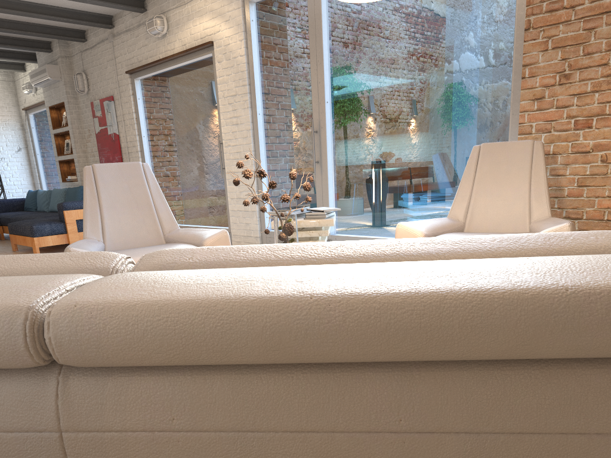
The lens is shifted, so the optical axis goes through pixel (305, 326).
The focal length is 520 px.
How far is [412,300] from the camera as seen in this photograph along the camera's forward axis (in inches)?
24.0

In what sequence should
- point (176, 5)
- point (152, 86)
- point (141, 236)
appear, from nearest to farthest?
point (141, 236) → point (176, 5) → point (152, 86)

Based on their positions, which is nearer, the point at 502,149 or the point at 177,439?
the point at 177,439

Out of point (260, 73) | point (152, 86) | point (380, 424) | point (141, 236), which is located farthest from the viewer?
point (152, 86)

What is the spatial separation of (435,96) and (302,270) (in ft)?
13.4

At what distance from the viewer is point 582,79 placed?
11.1 feet

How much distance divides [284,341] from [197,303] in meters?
0.12

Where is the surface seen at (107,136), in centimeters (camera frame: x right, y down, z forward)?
(-303, -291, 798)

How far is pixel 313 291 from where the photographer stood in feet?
2.09

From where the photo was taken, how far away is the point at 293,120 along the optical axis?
5.37 metres

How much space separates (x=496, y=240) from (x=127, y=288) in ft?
1.91

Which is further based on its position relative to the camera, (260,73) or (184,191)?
(184,191)

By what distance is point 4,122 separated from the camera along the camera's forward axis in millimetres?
10164

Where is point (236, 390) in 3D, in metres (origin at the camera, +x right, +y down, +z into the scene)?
(-0.09, 0.08, 0.67)

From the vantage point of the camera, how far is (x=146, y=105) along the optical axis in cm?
725

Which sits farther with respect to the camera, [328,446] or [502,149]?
[502,149]

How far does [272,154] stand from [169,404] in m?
5.42

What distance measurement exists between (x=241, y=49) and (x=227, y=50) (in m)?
0.26

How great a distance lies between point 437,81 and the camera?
418cm

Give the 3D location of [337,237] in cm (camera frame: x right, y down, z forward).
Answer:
(32, -89, 525)

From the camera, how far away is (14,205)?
378 inches

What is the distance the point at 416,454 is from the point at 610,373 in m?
0.25

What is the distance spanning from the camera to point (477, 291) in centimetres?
61
